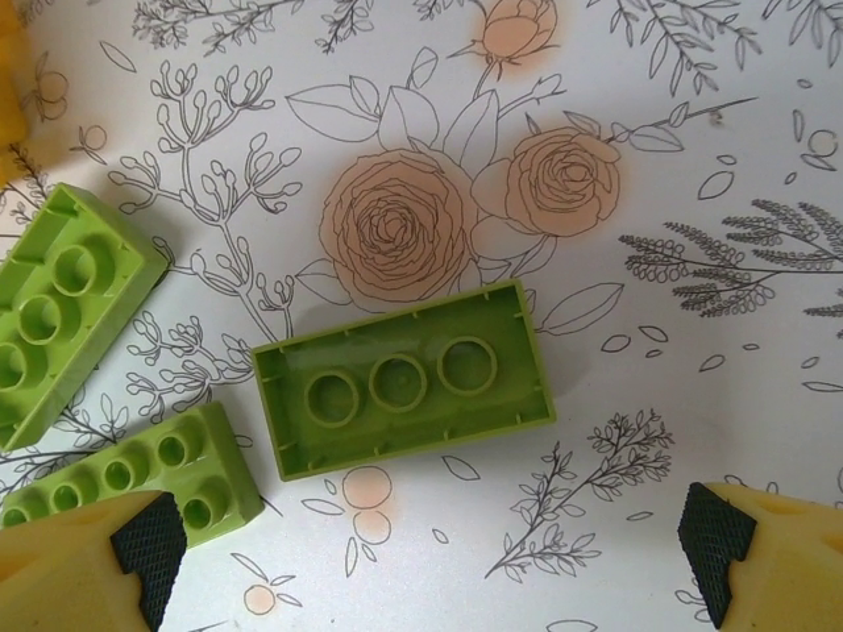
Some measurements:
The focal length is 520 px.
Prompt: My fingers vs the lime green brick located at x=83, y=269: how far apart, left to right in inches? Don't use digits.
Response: Left four inches.

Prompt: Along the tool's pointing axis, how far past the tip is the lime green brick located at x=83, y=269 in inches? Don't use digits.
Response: Two inches.

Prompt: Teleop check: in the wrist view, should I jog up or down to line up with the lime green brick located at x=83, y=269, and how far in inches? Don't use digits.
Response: Up one inch.

